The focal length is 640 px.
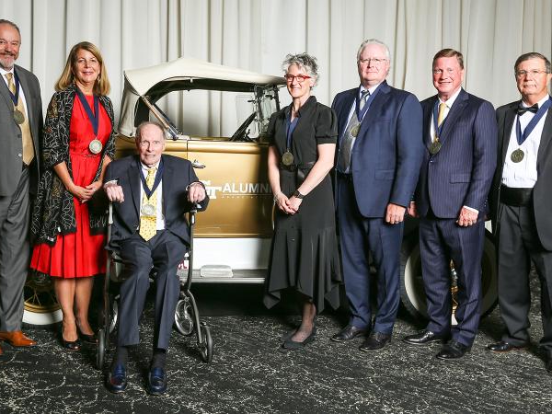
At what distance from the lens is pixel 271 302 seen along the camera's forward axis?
3.65 metres

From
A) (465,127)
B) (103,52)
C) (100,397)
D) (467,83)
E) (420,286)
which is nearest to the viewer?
(100,397)

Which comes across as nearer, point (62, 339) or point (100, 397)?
point (100, 397)

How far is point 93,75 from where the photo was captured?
3.45 metres

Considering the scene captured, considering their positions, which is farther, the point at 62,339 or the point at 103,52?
the point at 103,52

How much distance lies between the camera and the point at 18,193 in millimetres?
3525

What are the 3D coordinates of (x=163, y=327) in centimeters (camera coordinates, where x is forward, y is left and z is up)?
(307, 54, -57)

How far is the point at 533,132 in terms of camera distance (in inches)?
133

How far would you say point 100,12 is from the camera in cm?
610

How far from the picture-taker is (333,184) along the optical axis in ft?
12.4

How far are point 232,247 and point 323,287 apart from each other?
31.8 inches

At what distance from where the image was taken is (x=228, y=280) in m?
3.97

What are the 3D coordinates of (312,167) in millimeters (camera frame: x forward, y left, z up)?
(3559, -200, 216)

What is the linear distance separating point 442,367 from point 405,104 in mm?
1416

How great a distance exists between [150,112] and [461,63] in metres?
2.00

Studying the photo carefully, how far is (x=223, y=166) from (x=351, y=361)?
143cm

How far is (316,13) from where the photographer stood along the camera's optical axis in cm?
685

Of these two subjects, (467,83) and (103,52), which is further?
(467,83)

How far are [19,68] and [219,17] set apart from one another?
3162 mm

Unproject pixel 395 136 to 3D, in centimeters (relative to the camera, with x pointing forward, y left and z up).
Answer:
(355, -65, 39)

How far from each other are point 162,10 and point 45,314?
3.49m

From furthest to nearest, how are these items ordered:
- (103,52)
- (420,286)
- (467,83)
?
(467,83), (103,52), (420,286)

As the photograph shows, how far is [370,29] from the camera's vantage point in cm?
717
